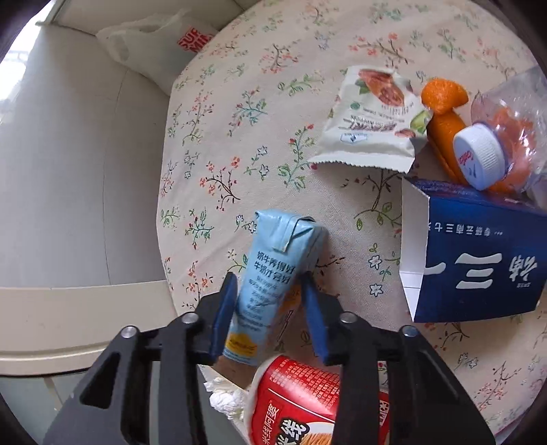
<question>Given the surface at (141, 319) and the surface at (94, 284), return the one closer to the camera.</question>
<answer>the surface at (141, 319)</answer>
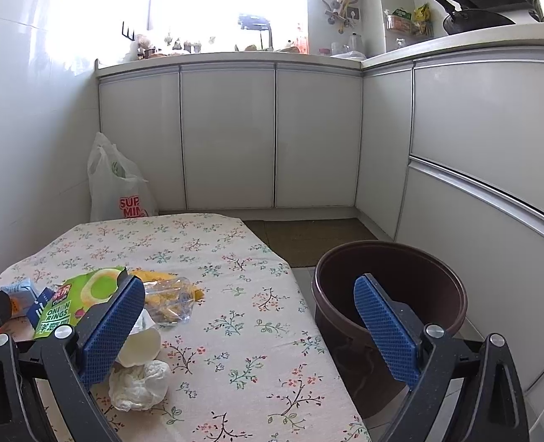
<question>Given the surface at (410, 121) and the surface at (329, 156), return the one closer to the camera.</question>
<answer>the surface at (410, 121)</answer>
